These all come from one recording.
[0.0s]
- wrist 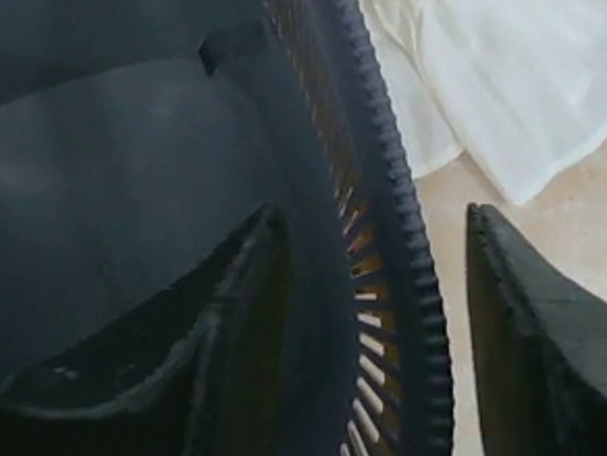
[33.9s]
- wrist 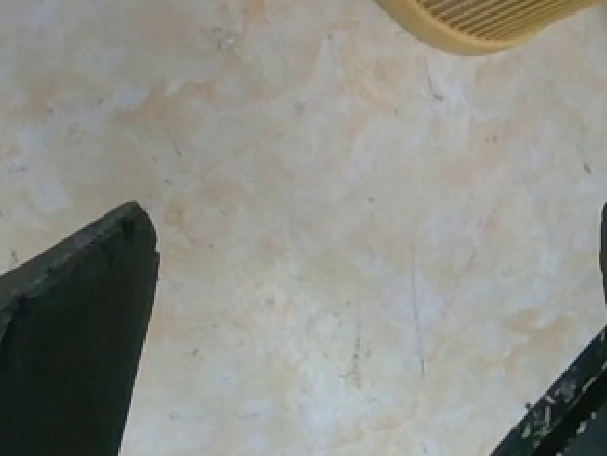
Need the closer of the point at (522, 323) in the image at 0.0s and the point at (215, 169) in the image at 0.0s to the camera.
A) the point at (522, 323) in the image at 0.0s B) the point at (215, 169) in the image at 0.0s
A)
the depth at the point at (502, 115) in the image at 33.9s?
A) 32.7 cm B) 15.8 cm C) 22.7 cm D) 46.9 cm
D)
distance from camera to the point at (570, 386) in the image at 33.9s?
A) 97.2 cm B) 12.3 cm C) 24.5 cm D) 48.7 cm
D)
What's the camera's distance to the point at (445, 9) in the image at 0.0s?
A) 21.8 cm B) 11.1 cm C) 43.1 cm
C)
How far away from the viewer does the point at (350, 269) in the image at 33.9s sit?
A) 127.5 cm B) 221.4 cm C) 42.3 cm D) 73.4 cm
C)
